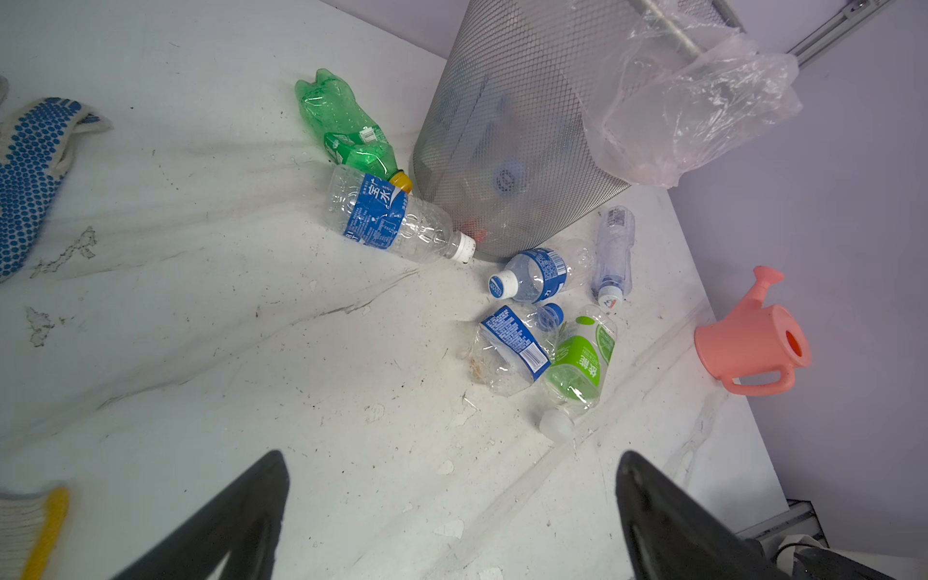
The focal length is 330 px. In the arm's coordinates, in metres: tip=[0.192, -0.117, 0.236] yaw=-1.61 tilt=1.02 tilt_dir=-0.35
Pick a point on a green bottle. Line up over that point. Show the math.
Green bottle: pixel (346, 129)
Where the gripper would land: (331, 470)
Offset right in the picture: about -0.043 m (measured parallel to the ground, though from here the point appears right of the landing spot)
Offset up in the picture: about 0.322 m
Picture right, in the arm's axes = (cos(yaw), sin(yaw)) = (cos(-1.61), sin(-1.61)) = (-0.039, -0.999)
Picture up, in the arm's axes = (-sin(yaw), cos(yaw)) = (0.999, -0.039)
Move = offset right * picture right + offset up * picture up = -0.043 * (-0.039, -0.999) + 0.322 * (0.999, -0.039) = (0.323, 0.030) m
New position = tip + move = (0.192, -0.117) + (0.323, 0.030) = (0.515, -0.087) m
Length of the move = sqrt(0.323^2 + 0.030^2) = 0.324 m
Lined up to begin with (within 0.02 m)? 0.324 >= 0.02, so no
